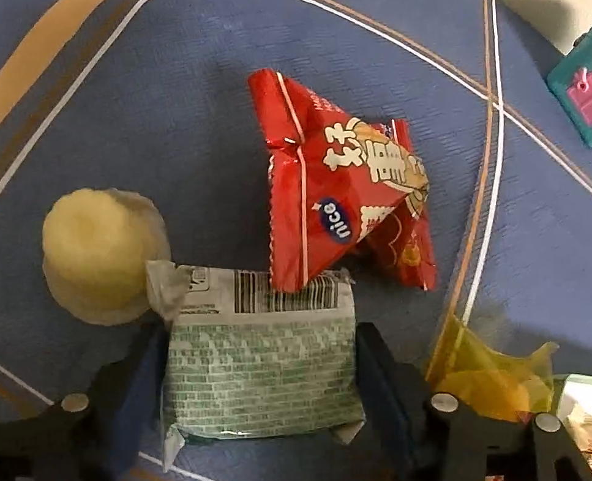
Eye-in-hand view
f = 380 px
<question>Depth estimate for the green-patterned snack pack @ x=258, y=365, please.</question>
<answer>It's roughly 10.1 cm from the lens.</answer>
<question>What is the distance between the point at x=40, y=364 and the point at x=206, y=134, measured point to point?</question>
<answer>Approximately 10.7 cm.</answer>
<question>Depth to the round pale cake @ x=101, y=257, please.</question>
<answer>It's roughly 9.0 cm from the lens.</answer>
<question>Camera-to-red snack bag @ x=340, y=193 range?</question>
<answer>I'd say 10.0 cm.</answer>
<question>need distance the round pale cake @ x=101, y=257 to the point at x=62, y=380</question>
<answer>My estimate is 5.4 cm.</answer>
<question>depth from camera for the point at x=40, y=364</question>
<answer>That's 10.3 cm.</answer>
<question>Give me the range from the camera to the point at x=289, y=101.</question>
<answer>I'd estimate 10.8 cm.</answer>
<question>Looking at this photo, what's the depth of the point at x=62, y=380?</question>
<answer>Depth: 10.4 cm.</answer>
